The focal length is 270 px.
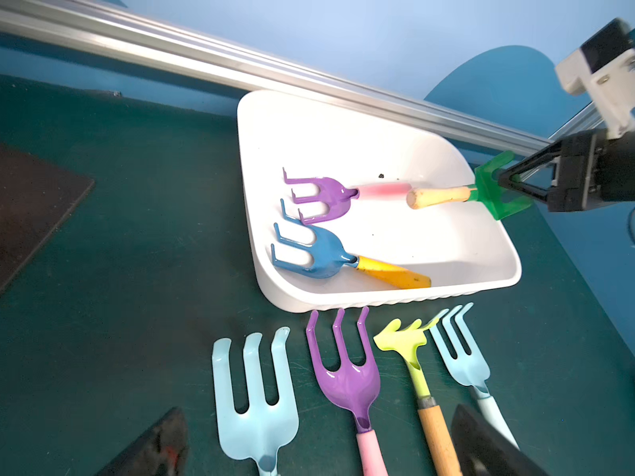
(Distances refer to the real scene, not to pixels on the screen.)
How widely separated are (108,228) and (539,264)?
64.7 centimetres

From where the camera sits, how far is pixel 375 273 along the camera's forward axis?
0.314 metres

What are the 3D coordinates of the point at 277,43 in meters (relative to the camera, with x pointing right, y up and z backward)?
(-0.049, 0.219, -0.335)

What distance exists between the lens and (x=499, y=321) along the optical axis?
37.4 cm

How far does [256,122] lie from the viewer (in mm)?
314

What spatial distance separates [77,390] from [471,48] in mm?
568

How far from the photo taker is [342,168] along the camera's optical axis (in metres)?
0.393

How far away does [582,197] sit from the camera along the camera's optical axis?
0.235 metres

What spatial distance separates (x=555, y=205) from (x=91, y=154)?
457 millimetres

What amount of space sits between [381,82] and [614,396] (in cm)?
57.3

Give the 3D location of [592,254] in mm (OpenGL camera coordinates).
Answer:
(565, -32, -540)

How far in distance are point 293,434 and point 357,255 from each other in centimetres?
18.1

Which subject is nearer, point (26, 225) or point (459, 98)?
point (26, 225)

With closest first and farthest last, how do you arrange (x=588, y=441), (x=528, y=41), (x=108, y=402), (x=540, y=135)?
(x=108, y=402), (x=588, y=441), (x=528, y=41), (x=540, y=135)

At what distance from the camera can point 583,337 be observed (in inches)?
17.03

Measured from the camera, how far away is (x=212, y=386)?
213mm

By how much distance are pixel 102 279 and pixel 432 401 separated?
0.322m

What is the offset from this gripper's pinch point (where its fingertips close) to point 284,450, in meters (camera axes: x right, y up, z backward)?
(-0.028, -0.107, -0.118)

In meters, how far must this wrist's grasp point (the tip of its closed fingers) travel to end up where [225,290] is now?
0.185

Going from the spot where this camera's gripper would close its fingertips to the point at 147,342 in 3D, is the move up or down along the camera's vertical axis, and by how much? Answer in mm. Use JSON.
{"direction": "down", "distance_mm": 24}

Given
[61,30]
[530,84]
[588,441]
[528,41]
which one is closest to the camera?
[61,30]

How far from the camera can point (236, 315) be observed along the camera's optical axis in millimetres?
247

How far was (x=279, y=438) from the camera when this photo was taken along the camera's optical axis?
207 mm

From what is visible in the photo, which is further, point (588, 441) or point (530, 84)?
point (530, 84)

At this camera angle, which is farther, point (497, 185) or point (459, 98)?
point (459, 98)

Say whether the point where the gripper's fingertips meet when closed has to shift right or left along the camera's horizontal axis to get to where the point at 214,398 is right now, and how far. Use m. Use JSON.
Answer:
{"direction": "left", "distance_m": 0.084}

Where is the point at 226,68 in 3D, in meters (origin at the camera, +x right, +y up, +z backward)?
(-0.101, 0.176, -0.308)
